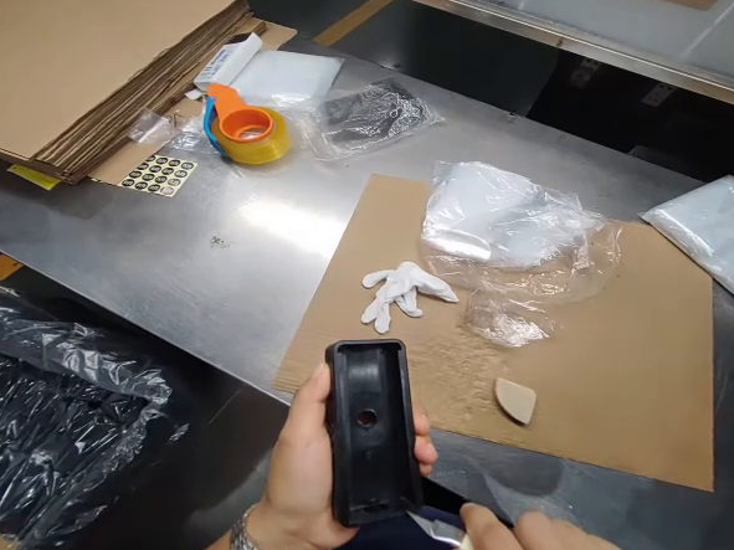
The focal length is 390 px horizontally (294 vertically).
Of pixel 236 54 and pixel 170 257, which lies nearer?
pixel 170 257

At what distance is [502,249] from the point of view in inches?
21.70

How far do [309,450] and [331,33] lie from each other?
88.94 inches

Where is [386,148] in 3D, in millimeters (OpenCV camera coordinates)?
(35, -276, 630)

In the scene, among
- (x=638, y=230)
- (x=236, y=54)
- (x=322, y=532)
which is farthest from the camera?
(x=236, y=54)

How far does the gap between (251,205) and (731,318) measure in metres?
0.734

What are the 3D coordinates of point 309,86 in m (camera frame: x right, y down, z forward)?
(-0.095, -0.430, 0.658)

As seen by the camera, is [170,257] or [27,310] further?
[27,310]

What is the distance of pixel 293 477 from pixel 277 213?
47.4cm

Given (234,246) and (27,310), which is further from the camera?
(27,310)

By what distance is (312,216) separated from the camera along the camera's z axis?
1.947 ft

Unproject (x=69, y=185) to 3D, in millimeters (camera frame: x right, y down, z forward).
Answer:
(-454, -186, 627)

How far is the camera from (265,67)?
670mm

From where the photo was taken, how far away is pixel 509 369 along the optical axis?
50.9 cm

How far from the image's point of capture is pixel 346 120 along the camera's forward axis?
610 mm

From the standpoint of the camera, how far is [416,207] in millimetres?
591

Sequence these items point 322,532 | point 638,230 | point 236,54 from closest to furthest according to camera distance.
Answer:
point 322,532, point 638,230, point 236,54

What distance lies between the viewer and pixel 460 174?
0.593 metres

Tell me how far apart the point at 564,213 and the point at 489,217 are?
0.106 meters

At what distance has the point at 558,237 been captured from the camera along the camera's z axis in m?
0.547

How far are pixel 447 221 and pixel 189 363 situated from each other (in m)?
0.541

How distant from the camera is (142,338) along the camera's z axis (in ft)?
2.543

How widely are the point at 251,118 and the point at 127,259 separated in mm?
334
